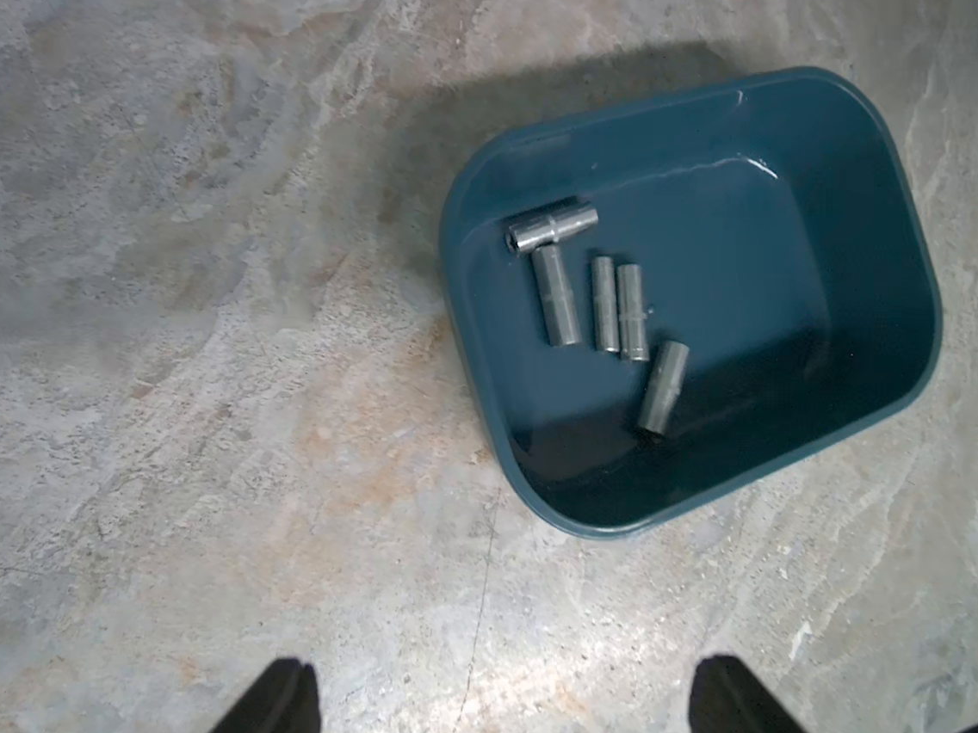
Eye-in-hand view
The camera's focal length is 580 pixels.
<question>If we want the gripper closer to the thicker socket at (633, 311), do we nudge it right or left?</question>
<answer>right</answer>
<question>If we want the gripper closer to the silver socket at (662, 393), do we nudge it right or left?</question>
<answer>right</answer>
